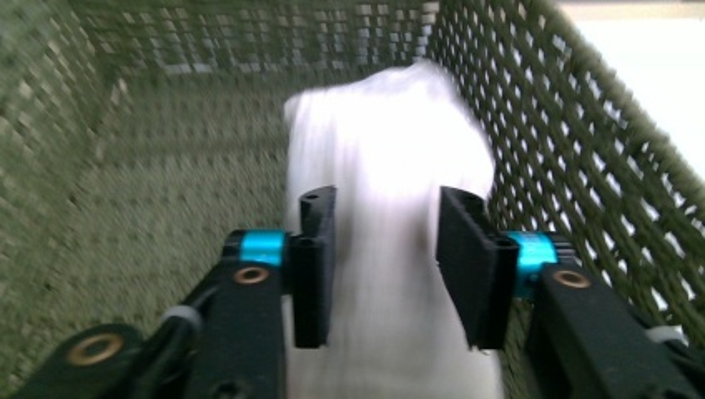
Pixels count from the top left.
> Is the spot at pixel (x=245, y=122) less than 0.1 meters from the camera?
No
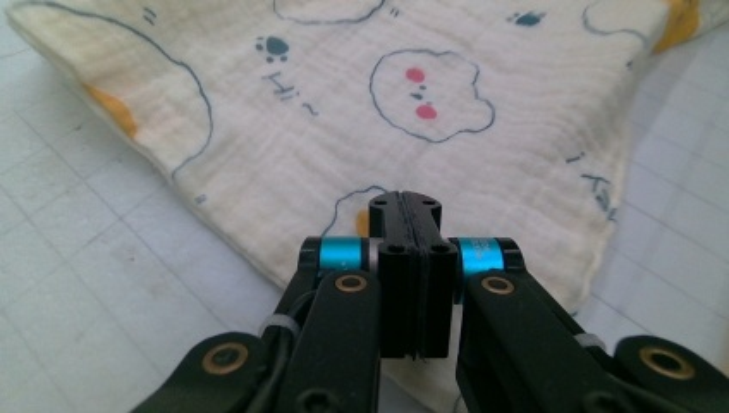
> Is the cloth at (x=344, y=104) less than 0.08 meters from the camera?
No
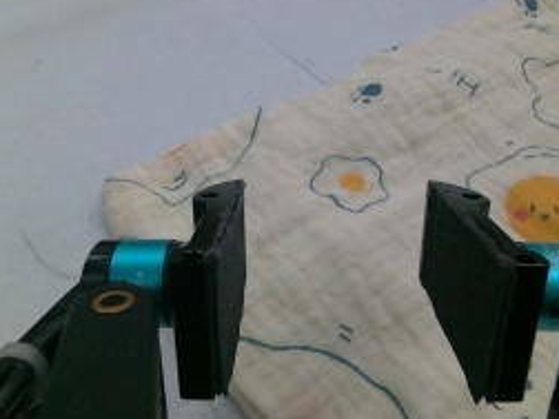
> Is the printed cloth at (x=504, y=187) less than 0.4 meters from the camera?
Yes
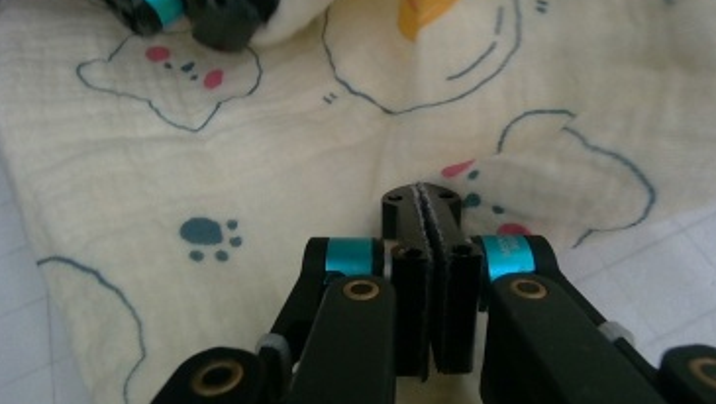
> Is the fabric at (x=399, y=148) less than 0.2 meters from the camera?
Yes
